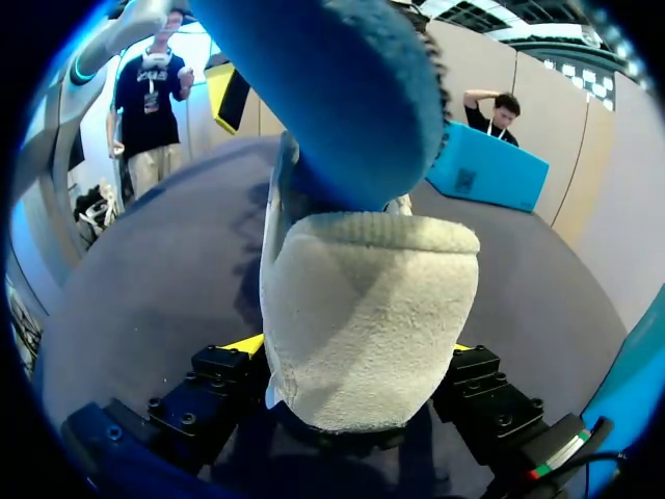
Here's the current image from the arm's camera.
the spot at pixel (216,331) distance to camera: 5.3 in
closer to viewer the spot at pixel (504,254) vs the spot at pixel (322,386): The spot at pixel (322,386)
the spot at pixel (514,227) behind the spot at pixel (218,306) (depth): 6.7 in
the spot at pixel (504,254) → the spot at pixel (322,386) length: 11.5 in
